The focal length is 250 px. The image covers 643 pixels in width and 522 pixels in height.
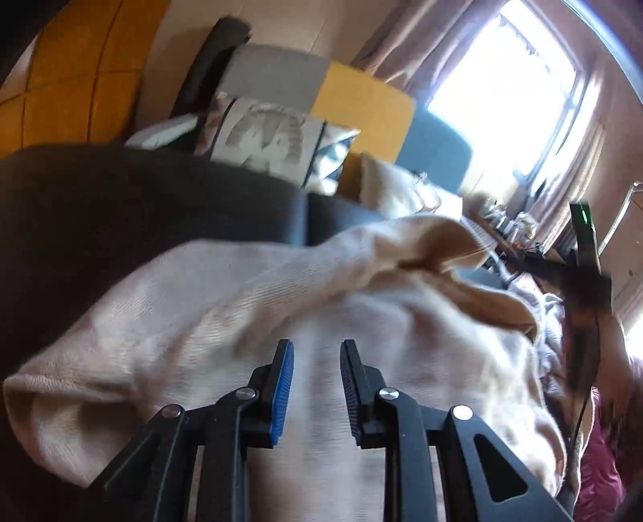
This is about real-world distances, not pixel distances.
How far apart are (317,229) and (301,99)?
682 mm

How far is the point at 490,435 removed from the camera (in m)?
0.051

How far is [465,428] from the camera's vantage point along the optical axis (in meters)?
0.056

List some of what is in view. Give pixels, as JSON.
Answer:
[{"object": "beige knit sweater", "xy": [201, 305]}]

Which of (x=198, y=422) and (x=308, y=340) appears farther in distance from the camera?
(x=308, y=340)

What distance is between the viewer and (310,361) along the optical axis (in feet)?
0.523

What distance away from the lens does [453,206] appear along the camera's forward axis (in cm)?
88.9

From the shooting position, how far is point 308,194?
0.428 metres

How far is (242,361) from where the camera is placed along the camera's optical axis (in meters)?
0.143

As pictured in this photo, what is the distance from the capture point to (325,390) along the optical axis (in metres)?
0.145

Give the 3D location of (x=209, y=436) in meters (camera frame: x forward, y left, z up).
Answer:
(0.055, 0.030, -0.044)

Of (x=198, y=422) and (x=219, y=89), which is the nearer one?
(x=198, y=422)

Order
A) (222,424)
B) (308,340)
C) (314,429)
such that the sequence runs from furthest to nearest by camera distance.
(308,340)
(314,429)
(222,424)

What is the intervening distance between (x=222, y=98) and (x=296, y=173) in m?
0.398

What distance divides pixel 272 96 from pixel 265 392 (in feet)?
3.094

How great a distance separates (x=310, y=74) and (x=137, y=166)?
0.724m

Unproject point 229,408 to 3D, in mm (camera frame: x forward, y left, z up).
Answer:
(69, 28, -41)

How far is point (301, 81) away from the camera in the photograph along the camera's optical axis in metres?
0.683
